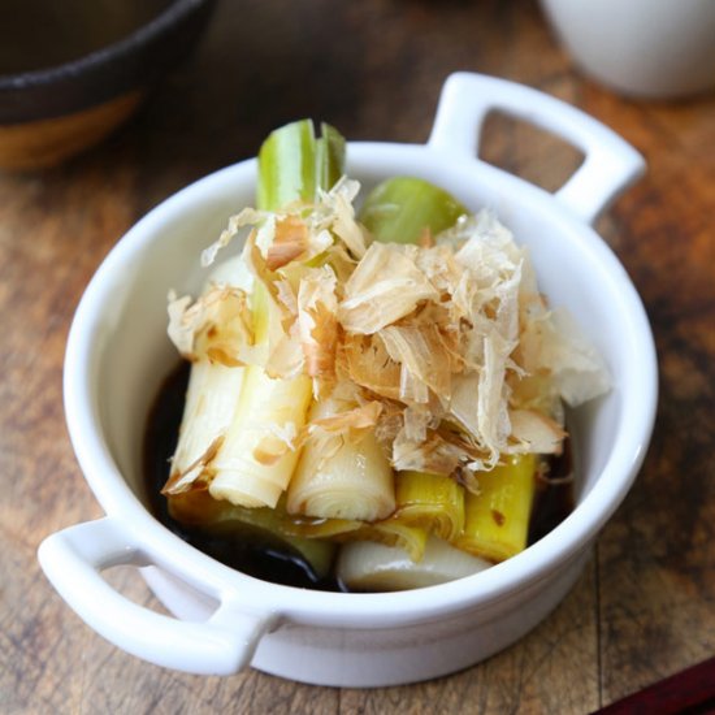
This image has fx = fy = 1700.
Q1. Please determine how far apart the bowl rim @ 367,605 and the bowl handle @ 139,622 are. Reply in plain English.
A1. Around 4.1 centimetres, point to point.

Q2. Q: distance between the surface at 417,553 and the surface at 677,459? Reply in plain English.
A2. Roughly 8.0 centimetres in a straight line.

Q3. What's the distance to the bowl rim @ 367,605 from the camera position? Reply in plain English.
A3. I'd say 30.9 centimetres.

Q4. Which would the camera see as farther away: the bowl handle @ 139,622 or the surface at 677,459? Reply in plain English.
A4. The more distant is the surface at 677,459.

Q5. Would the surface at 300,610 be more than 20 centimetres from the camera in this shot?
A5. Yep

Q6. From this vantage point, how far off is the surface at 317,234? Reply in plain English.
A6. Roughly 34.0 centimetres from the viewpoint.

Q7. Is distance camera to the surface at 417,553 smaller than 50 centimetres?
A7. Yep

